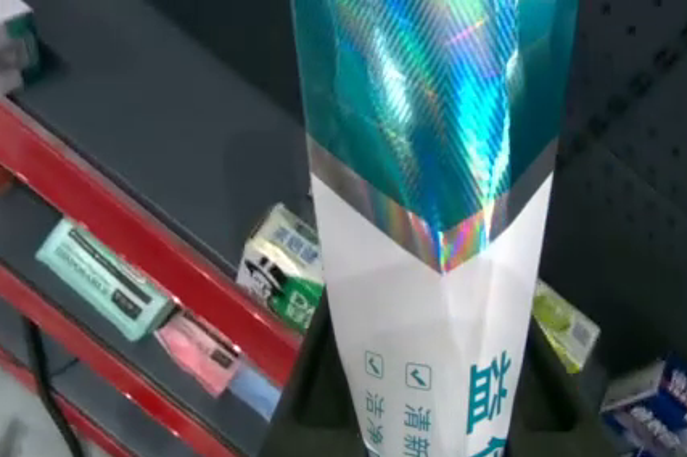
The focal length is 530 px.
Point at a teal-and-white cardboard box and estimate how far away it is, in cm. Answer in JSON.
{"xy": [110, 284], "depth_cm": 66.9}
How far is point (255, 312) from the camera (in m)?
0.320
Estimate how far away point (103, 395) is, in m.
1.005
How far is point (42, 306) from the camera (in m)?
0.674
